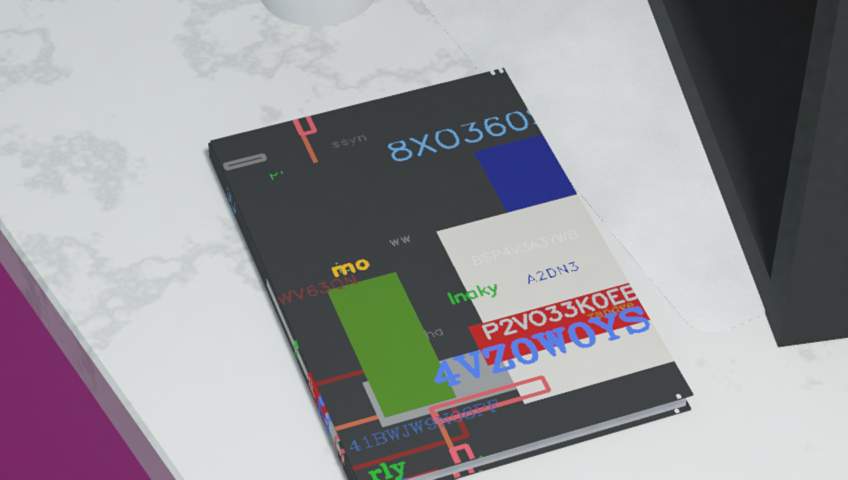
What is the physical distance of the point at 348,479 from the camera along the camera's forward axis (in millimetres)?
784

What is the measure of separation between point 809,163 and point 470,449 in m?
0.152

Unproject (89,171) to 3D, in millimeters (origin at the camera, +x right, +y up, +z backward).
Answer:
(-132, 27, -890)

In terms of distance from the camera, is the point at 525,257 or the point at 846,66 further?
the point at 525,257

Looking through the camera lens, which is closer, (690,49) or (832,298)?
(832,298)

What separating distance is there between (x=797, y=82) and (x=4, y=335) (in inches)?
38.23

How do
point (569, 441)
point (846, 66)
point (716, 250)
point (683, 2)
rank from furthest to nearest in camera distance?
point (683, 2) → point (716, 250) → point (569, 441) → point (846, 66)

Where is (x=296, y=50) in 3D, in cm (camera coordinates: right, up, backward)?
(-5.3, 7.9, -94.0)

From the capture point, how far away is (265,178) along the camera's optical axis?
0.874 metres

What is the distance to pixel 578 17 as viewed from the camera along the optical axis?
0.954 m

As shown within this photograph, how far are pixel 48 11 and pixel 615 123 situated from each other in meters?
0.246

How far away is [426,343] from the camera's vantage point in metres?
0.817

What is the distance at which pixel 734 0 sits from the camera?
93.6 centimetres

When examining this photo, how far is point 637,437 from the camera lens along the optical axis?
799mm

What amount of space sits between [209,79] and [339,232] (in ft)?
0.366

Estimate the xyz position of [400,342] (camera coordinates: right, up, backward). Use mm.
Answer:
(-9, -37, -817)

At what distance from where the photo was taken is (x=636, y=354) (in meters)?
0.813

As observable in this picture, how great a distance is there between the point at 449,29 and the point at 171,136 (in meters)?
0.129

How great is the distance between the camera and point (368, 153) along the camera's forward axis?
884 mm

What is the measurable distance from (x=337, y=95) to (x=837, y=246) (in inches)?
9.06

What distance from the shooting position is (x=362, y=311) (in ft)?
2.714

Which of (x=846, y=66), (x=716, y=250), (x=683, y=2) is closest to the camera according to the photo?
(x=846, y=66)
